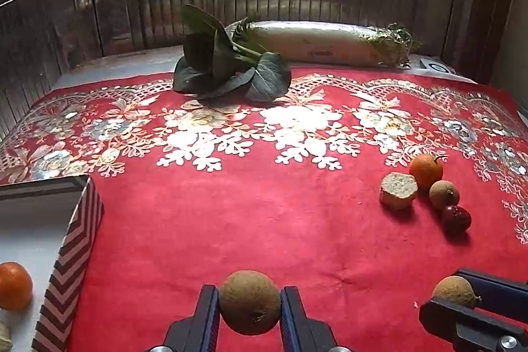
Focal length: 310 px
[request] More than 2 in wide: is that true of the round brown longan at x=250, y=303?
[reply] Nope
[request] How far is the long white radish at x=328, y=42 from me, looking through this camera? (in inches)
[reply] 16.3 in
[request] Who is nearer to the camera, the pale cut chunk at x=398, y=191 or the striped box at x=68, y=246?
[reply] The striped box
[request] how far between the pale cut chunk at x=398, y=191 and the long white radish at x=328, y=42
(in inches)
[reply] 12.3 in
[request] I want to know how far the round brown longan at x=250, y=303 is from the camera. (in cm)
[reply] 10.9 cm
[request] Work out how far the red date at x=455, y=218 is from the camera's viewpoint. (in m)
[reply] 0.209 m
